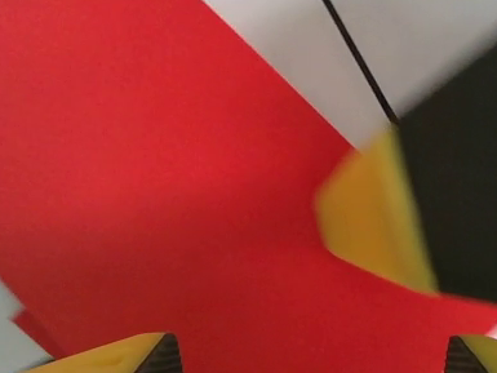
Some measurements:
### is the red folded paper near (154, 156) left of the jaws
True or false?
true

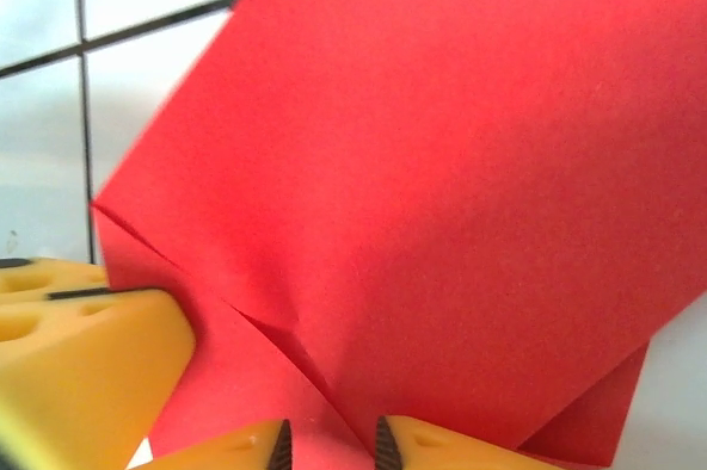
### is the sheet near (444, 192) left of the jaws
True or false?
false

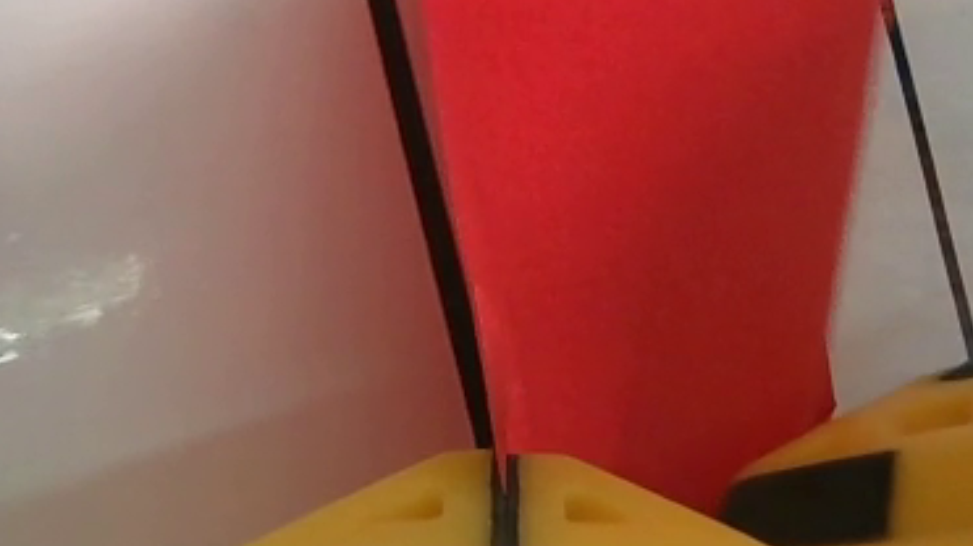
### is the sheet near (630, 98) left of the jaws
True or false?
false

